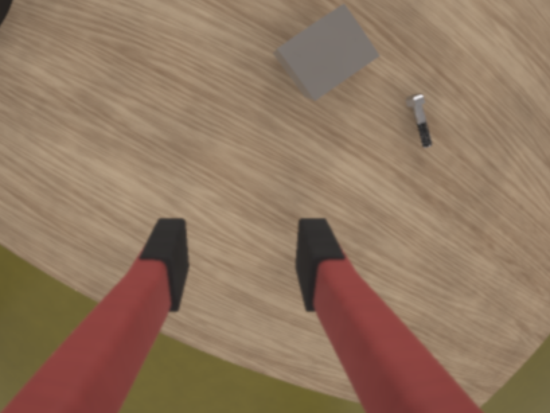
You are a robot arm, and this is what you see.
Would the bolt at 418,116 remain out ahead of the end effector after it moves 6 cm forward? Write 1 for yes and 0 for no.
1

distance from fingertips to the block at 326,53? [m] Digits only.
0.121

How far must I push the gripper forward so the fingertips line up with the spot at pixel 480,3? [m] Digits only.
0.130

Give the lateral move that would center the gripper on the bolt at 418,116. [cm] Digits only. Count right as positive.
+11.6

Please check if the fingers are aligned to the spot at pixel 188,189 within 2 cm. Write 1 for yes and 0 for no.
0

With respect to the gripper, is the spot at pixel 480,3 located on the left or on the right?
right

